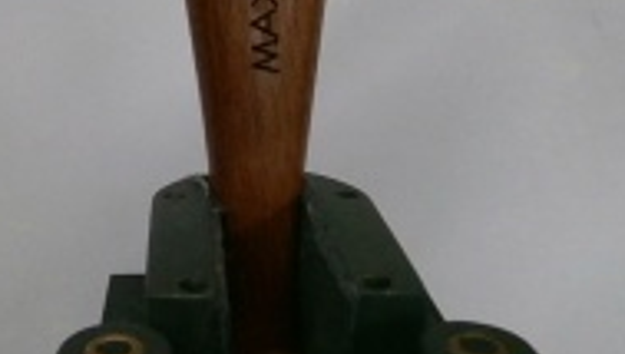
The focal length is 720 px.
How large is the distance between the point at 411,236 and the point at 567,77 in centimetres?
7.3

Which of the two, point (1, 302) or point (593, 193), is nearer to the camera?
point (1, 302)

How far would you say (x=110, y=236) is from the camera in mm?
192

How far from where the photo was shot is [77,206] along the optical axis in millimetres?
194

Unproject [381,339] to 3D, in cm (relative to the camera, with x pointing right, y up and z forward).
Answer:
(0.7, -1.7, 7.8)

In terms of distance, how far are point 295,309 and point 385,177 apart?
4.60 inches

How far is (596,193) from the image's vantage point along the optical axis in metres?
0.221

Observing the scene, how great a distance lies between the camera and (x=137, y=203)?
7.77 inches

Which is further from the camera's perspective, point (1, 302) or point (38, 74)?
point (38, 74)

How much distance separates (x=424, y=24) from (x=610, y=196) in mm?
74

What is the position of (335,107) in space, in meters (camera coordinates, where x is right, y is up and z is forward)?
(0.006, 0.021, 0.219)

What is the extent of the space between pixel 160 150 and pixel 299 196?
11.4cm

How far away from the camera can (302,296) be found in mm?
97

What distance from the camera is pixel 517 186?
0.715 ft

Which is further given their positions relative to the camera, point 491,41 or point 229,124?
point 491,41

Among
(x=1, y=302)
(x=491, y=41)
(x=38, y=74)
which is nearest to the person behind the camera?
(x=1, y=302)

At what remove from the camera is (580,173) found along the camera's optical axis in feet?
0.730

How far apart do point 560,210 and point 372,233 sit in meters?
0.140

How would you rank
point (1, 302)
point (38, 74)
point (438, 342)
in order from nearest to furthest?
point (438, 342)
point (1, 302)
point (38, 74)

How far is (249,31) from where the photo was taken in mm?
89

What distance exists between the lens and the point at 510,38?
239 millimetres

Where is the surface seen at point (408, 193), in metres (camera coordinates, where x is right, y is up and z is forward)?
(0.026, -0.005, 0.212)

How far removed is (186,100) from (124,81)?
2.0 cm
